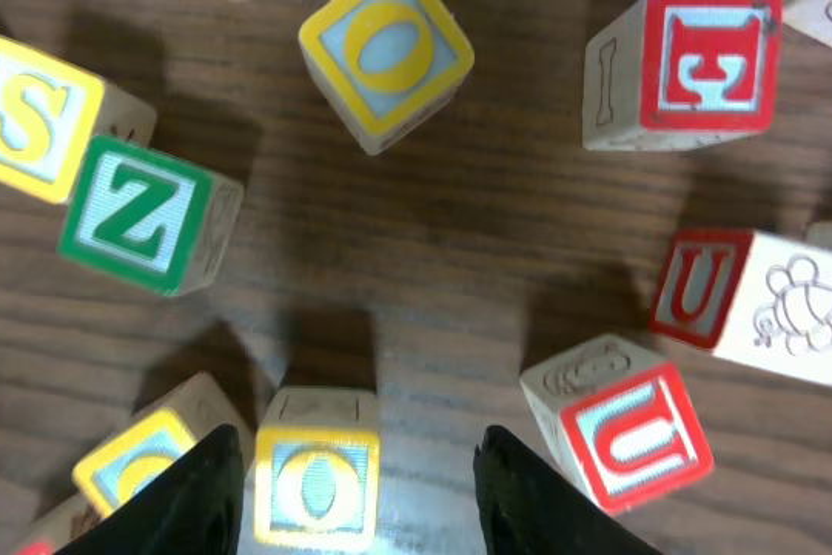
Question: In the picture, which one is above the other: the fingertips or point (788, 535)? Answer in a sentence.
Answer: In the picture, the fingertips are above point (788, 535).

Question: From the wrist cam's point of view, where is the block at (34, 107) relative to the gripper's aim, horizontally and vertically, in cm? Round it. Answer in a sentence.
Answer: Slide 7 centimeters to the left and 6 centimeters up.

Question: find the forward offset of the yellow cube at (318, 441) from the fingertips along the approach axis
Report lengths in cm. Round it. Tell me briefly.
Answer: 2 centimeters more.

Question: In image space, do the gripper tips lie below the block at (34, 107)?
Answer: Yes.

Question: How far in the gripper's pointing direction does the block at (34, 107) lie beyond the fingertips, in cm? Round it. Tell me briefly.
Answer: Around 5 centimeters forward.

